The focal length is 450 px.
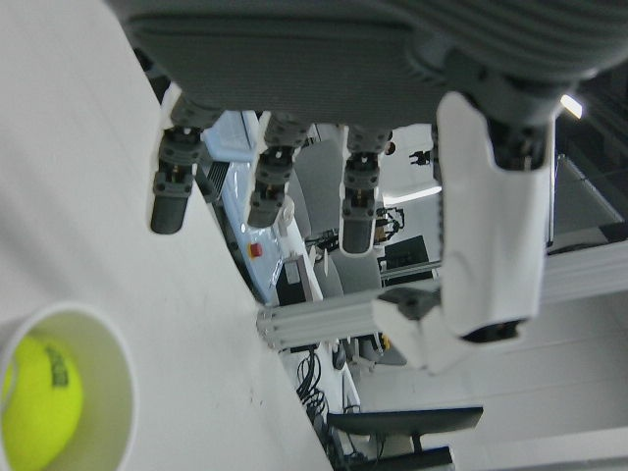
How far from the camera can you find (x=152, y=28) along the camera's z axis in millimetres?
81

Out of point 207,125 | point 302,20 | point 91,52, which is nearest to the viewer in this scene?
point 302,20

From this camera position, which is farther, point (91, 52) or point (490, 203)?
point (91, 52)

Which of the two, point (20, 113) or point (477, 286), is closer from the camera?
point (477, 286)

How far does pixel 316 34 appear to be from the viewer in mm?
78

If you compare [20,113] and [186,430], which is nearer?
[20,113]

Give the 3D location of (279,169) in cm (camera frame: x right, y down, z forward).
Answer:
(-1.7, -3.1, 21.6)

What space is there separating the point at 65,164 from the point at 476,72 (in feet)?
1.319

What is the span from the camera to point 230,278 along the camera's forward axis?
71.2 cm

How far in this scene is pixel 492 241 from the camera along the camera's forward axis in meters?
0.084

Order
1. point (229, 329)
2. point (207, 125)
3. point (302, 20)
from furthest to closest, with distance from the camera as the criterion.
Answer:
point (229, 329) > point (207, 125) > point (302, 20)

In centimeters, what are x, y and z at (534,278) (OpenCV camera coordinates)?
(4.2, 0.9, 8.8)

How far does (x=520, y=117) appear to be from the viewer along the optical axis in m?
0.073

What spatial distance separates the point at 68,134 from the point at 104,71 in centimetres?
11.7

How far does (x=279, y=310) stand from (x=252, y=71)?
710 mm

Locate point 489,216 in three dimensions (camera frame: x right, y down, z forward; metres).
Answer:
(0.032, -0.003, 0.083)

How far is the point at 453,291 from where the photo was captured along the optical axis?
9.2cm

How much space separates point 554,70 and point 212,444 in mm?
561

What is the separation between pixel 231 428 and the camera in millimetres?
593

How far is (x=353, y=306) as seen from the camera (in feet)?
2.339

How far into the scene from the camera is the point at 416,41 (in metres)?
0.075

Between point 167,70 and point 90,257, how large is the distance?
1.164 feet

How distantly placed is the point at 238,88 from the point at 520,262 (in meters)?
0.065
